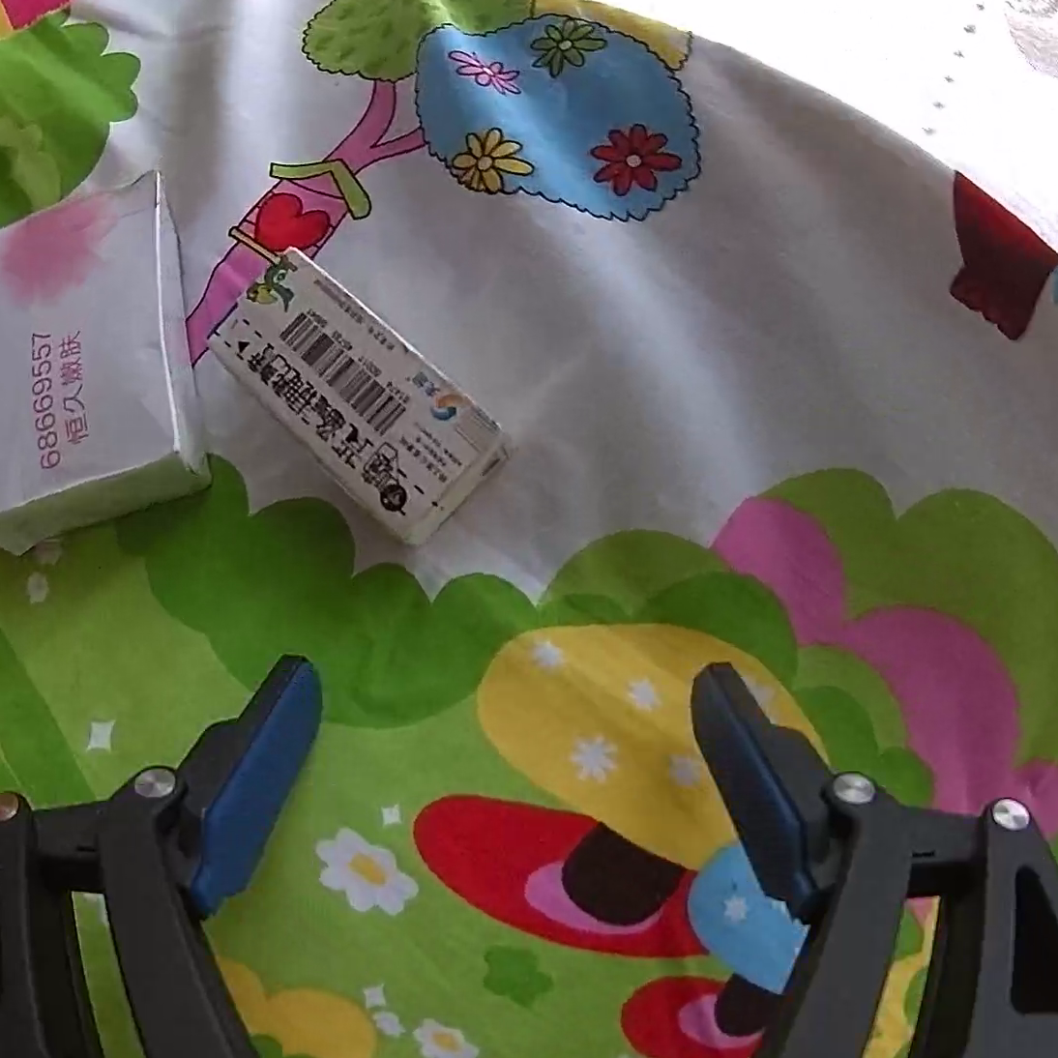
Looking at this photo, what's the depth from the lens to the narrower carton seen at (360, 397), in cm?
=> Looks like 12.6 centimetres.
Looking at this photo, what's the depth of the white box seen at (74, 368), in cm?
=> Looks like 11.2 centimetres.
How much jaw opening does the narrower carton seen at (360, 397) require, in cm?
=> 3.2 centimetres, roughly.
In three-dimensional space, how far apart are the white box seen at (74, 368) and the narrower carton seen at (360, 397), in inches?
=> I'd say 2.9 inches.
